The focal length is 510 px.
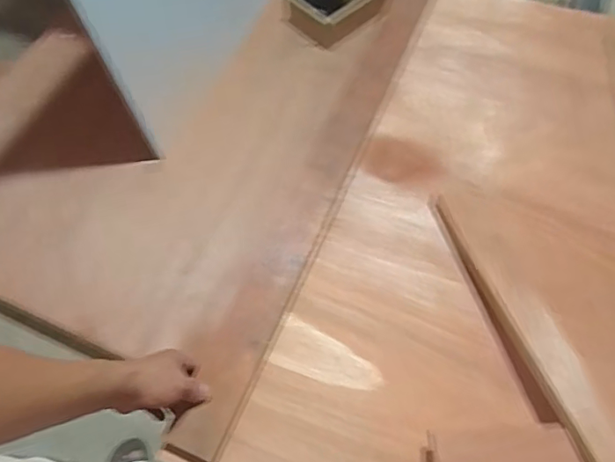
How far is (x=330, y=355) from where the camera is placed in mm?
685

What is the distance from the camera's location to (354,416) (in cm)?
64.3

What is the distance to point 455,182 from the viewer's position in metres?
0.805

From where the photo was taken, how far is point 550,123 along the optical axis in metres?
0.885

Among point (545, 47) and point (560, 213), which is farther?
point (545, 47)

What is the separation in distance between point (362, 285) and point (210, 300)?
74.1 centimetres

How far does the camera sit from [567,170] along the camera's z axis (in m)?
0.839

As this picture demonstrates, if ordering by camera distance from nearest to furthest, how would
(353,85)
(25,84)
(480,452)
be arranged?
(480,452)
(353,85)
(25,84)

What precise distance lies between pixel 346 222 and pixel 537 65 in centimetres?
48.2

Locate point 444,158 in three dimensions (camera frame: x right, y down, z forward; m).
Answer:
(0.220, -0.116, 0.832)

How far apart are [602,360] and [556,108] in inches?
17.64

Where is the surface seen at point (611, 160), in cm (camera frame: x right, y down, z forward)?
(48.9, -11.3, 83.8)

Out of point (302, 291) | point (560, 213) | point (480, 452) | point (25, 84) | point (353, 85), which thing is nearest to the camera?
point (480, 452)

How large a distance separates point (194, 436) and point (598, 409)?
47.8cm

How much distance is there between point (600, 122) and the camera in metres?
0.871

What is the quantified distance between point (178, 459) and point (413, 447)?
28.6 centimetres

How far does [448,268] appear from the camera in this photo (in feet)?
2.449

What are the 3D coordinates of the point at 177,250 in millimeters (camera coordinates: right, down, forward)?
(-367, 55, 1442)

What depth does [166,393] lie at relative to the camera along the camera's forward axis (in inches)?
22.67

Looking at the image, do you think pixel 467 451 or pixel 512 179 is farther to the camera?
pixel 512 179

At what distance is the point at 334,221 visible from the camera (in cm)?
77.6

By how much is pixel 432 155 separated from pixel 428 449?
1.460 feet

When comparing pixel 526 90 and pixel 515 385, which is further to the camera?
pixel 526 90
